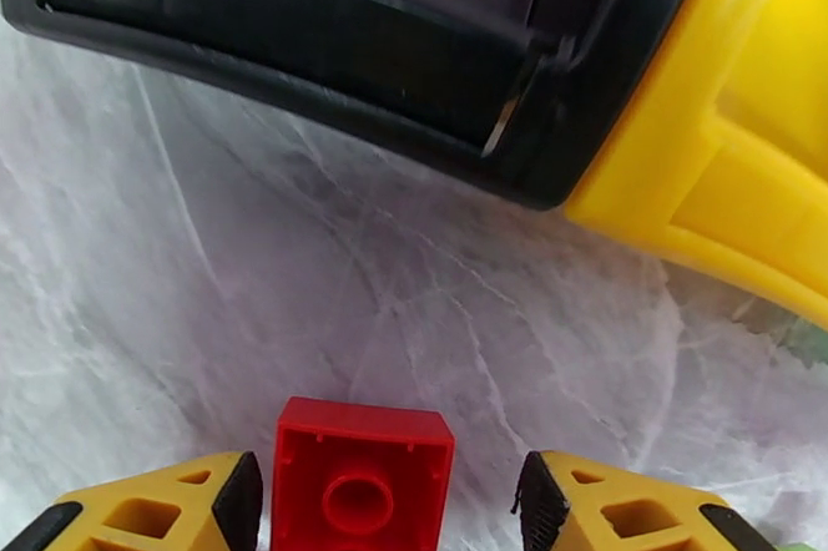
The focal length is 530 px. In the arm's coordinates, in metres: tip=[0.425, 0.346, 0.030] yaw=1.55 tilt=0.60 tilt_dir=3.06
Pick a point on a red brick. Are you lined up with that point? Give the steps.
Red brick: at (362, 488)
Going straight down, the gripper lands at: (399, 476)
Offset right in the image ≈ -0.007 m
Offset up in the image ≈ -0.002 m
Image right, in the arm's axes = (cos(yaw), sin(yaw)) = (cos(1.55), sin(1.55)) = (0.021, 1.000)
Image up, in the arm's axes = (-sin(yaw), cos(yaw)) = (-1.000, 0.021)
Move = offset right · image right + offset up · image up = -0.007 · (0.021, 1.000) + (-0.002) · (-1.000, 0.021) = (0.002, -0.007) m
Target = tip + move = (0.425, 0.346) + (0.002, -0.007) = (0.427, 0.339) m
Length of the move = √(0.002² + (-0.007)²) = 0.007 m
Lined up (within 0.02 m)? 0.007 < 0.02, so yes
